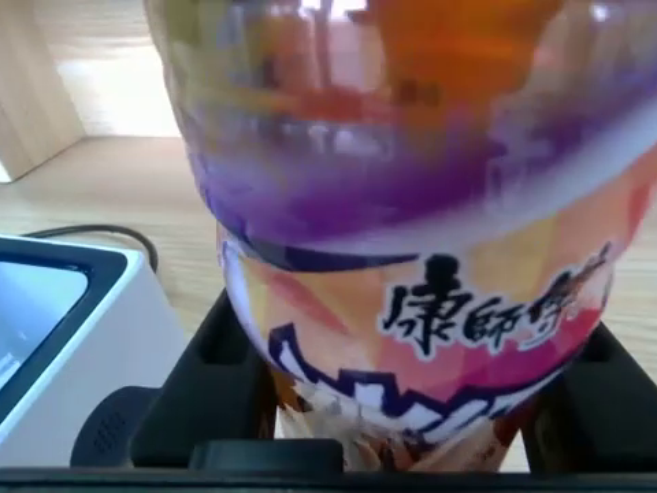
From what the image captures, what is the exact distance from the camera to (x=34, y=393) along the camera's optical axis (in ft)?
0.486

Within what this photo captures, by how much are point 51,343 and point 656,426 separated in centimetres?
17.7

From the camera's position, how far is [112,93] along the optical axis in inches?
16.80

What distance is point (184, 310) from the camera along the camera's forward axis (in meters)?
0.276

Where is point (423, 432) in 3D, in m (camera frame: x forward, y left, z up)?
(0.067, -0.014, -0.028)

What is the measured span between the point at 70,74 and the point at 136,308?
1.089 feet

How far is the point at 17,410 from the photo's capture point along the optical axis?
14.4 centimetres

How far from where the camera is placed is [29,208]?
0.400 m

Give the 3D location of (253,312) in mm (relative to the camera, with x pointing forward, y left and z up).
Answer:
(71, 12, -10)

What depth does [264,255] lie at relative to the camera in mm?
63

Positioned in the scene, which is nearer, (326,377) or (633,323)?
(326,377)

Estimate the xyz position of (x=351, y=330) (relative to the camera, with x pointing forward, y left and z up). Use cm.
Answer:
(6.2, -0.3, -1.2)

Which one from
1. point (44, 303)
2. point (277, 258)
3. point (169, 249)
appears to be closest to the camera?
point (277, 258)

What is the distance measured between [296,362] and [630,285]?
0.247m

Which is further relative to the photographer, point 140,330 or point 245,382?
point 140,330

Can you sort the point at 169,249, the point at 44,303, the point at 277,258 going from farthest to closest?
the point at 169,249 → the point at 44,303 → the point at 277,258

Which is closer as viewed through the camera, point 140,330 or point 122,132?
point 140,330

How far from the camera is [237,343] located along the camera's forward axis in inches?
3.58

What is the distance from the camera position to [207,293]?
28.5 cm

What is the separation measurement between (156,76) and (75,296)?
0.281m

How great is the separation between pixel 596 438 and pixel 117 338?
0.540ft

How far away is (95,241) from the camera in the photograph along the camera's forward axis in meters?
0.353

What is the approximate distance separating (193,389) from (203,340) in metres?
0.013
